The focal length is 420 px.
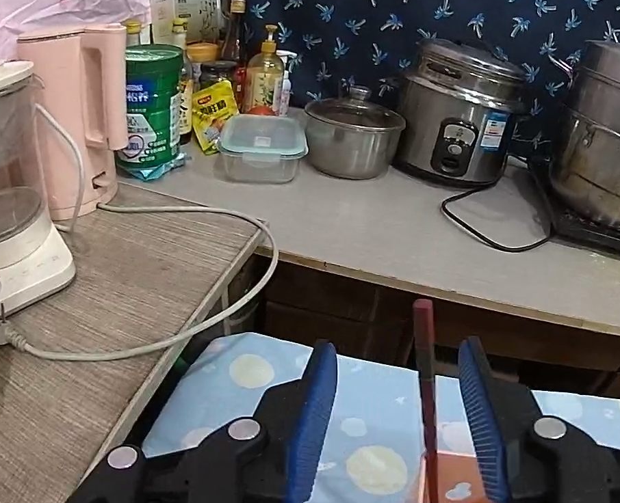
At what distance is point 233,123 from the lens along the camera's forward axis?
2.448 ft

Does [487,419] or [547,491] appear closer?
[547,491]

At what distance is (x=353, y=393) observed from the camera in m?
0.413

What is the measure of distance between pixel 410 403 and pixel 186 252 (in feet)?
0.981

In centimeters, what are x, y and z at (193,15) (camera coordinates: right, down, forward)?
(-29.7, -53.7, 84.6)

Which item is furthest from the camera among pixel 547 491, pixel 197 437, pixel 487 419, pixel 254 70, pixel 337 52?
pixel 337 52

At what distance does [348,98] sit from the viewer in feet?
2.428

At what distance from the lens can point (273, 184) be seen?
704mm

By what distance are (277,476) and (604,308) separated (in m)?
0.606

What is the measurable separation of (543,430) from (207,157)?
2.555ft

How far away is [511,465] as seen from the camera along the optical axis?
0.065 metres

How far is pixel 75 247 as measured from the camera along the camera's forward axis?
0.461 meters

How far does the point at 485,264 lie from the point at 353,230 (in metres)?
0.199

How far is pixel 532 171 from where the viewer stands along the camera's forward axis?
0.864 meters

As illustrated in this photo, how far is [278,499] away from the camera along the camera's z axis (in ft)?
0.218

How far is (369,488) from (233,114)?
74.3 cm

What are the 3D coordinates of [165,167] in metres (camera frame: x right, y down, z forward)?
(-0.252, -0.140, 0.687)

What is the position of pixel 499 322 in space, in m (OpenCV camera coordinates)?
(0.302, 0.118, 0.626)

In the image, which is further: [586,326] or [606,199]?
[606,199]

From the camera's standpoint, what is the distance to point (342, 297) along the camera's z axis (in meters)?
0.719

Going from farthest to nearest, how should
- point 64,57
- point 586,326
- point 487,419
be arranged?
1. point 586,326
2. point 64,57
3. point 487,419

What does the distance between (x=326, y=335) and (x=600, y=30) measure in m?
0.931

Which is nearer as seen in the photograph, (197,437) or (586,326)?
(197,437)
